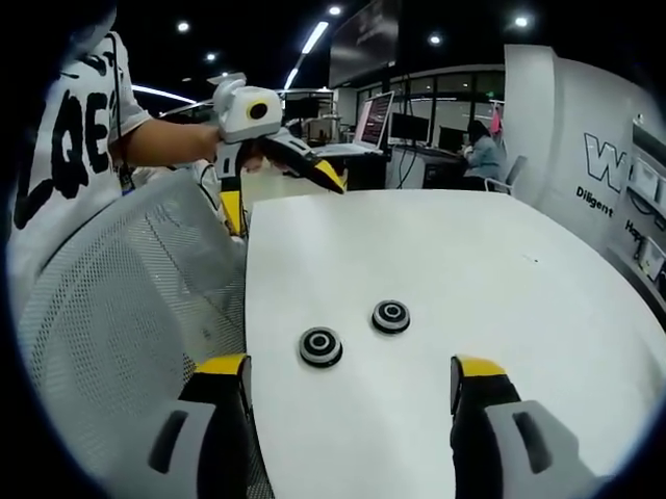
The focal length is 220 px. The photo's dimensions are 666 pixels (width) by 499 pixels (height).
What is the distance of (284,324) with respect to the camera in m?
0.24

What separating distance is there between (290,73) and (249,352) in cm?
502.9

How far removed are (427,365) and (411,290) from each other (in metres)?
0.12

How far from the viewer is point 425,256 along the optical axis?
1.232 feet

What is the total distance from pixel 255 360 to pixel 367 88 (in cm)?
549.4

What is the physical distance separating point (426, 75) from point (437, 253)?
4454 mm

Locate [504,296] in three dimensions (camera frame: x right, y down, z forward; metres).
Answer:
(0.260, 0.068, 0.281)

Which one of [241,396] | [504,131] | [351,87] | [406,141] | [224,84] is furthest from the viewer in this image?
[351,87]

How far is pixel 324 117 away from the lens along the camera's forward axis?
3284 mm

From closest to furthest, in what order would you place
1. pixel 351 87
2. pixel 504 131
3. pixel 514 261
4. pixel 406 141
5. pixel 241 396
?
pixel 241 396
pixel 514 261
pixel 504 131
pixel 406 141
pixel 351 87

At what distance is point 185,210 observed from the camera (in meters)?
0.23

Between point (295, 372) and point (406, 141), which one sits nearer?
point (295, 372)

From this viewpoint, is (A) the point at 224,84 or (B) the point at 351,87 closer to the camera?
(A) the point at 224,84

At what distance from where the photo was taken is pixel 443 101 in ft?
9.60

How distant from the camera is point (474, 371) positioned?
78 mm

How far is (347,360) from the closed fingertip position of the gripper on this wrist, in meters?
0.10

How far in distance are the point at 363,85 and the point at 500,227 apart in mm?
5092

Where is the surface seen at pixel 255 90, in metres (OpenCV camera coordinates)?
(-0.100, -0.189, 0.187)

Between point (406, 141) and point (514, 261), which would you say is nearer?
point (514, 261)

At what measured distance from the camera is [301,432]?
0.459 feet

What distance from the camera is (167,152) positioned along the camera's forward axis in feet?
0.79

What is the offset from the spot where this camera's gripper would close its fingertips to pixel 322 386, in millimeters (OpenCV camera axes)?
(-24, 63, 56)

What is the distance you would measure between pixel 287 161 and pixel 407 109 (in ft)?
15.10

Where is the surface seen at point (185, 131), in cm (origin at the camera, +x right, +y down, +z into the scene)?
(-24.6, -19.3, 23.8)

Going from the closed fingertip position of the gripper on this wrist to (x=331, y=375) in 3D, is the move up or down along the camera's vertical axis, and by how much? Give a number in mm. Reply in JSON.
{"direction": "down", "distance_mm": 57}

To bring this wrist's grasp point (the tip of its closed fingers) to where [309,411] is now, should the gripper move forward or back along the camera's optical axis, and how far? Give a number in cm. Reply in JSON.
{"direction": "forward", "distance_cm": 3.3}

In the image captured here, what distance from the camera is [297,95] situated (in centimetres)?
391.6
